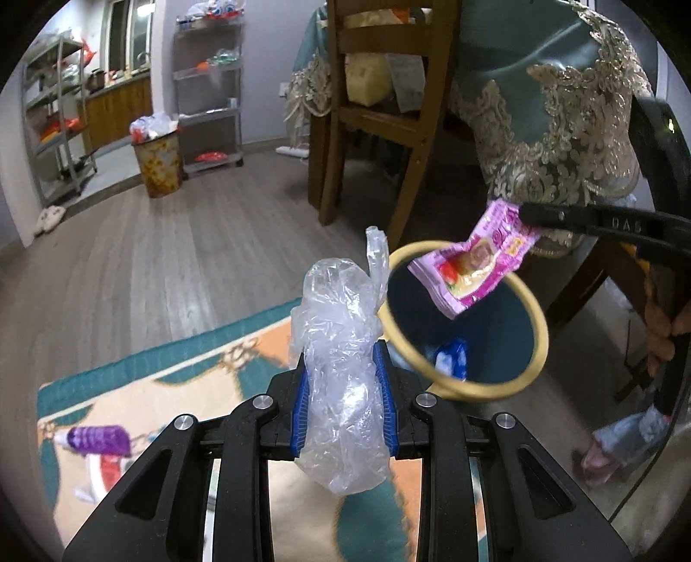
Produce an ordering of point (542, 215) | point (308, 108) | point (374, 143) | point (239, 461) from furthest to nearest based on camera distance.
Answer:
1. point (374, 143)
2. point (308, 108)
3. point (542, 215)
4. point (239, 461)

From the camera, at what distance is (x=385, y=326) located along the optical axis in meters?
0.279

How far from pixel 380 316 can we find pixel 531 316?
239mm

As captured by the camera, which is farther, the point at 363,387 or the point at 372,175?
the point at 372,175

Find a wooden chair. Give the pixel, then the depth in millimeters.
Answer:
[375, 108], 541 millimeters

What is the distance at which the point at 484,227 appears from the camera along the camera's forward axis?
174mm

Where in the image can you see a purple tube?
(97, 438)

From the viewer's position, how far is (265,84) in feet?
3.698

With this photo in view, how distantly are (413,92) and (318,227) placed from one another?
1.714 ft

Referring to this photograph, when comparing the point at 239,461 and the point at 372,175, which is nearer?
the point at 239,461

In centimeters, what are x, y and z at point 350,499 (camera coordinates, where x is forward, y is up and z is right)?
(17.9, -19.0, 0.4)

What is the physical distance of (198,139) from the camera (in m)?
1.083

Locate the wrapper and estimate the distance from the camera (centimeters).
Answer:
(470, 259), 17.2 centimeters

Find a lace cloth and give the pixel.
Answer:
(561, 121)

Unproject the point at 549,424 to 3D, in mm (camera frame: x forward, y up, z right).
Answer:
(432, -333, 488)

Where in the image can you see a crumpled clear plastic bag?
(340,346)

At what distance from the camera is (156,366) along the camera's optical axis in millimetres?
238

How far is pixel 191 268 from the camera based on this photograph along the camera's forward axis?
2.209 feet

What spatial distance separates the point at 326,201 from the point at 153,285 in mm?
593

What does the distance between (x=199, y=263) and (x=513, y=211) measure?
0.763 meters

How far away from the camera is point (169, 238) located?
2.495 feet

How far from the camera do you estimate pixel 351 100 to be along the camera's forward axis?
559 mm

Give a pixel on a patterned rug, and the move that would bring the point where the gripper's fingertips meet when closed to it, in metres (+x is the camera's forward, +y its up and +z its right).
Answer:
(172, 371), offset (0.109, -0.061, -0.194)
